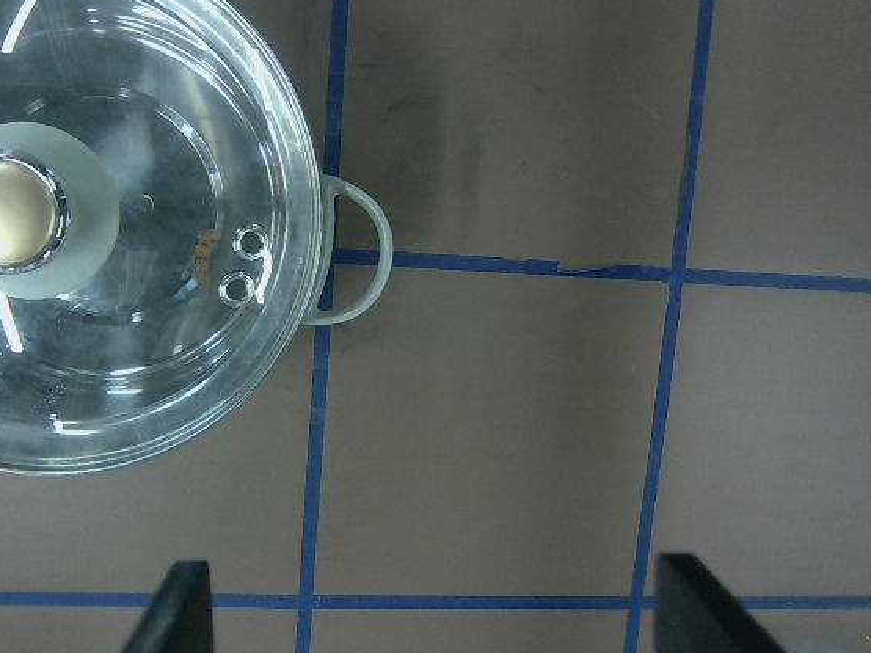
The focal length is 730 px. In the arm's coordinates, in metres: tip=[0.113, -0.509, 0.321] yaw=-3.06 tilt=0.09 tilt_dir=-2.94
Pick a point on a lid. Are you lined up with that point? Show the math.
Lid: at (94, 179)
Where the gripper would land: (347, 355)
Error right in the picture ≈ -0.106 m
Error up in the picture ≈ 0.100 m
Picture right, in the arm's axes = (cos(yaw), sin(yaw)) = (cos(-3.06), sin(-3.06)) = (-0.997, -0.082)
Picture up, in the arm's axes = (-sin(yaw), cos(yaw)) = (0.082, -0.997)
Move = error right × picture right + error up × picture up = -0.106 × (-0.997, -0.082) + 0.100 × (0.082, -0.997) = (0.114, -0.091) m
Goal = tip + move = (0.113, -0.509) + (0.114, -0.091) = (0.227, -0.600) m
Length of the move = √(0.114² + (-0.091)²) = 0.146 m
Lined up (within 0.02 m)? 0.146 ≥ 0.02, so no
